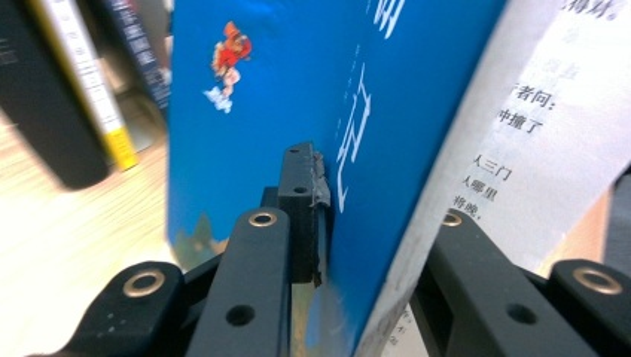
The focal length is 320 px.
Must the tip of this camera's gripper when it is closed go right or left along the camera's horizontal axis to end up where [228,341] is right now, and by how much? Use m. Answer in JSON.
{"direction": "left", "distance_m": 0.022}

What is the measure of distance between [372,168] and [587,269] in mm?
45

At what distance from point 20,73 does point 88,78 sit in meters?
0.035

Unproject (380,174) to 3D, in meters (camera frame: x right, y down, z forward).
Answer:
(0.014, -0.001, 0.069)

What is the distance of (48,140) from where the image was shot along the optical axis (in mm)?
230

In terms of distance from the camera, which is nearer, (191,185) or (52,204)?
(191,185)

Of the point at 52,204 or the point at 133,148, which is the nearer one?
the point at 52,204

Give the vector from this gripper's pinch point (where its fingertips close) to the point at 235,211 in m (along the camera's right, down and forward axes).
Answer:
(-0.051, 0.015, 0.058)

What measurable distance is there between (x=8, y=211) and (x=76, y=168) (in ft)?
0.190

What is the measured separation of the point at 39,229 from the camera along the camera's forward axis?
0.763 feet

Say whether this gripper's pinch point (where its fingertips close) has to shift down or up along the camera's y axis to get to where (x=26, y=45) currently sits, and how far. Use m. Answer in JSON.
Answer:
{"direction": "up", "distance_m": 0.084}

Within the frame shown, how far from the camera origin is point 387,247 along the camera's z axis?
6.2 cm

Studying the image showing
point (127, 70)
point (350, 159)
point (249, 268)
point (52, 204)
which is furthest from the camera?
point (127, 70)

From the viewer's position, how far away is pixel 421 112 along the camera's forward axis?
55 mm

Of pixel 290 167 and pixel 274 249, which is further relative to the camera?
pixel 290 167

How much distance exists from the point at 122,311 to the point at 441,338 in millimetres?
61

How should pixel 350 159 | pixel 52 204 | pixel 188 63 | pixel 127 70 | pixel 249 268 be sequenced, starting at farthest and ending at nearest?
pixel 127 70 > pixel 52 204 > pixel 188 63 > pixel 350 159 > pixel 249 268

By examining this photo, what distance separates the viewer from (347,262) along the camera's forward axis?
0.263 feet

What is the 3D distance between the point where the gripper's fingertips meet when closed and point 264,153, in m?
0.054

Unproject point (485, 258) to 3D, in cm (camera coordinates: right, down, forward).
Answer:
(3.4, 1.6, 6.4)

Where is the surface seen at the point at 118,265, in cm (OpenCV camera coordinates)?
(-13.0, 5.7, 21.1)

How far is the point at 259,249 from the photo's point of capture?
0.215 ft

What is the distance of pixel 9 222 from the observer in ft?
0.779

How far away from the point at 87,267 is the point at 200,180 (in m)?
0.104

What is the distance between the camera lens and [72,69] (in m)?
0.220

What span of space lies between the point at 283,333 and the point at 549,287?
0.170 feet

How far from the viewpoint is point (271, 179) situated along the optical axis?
5.81 inches
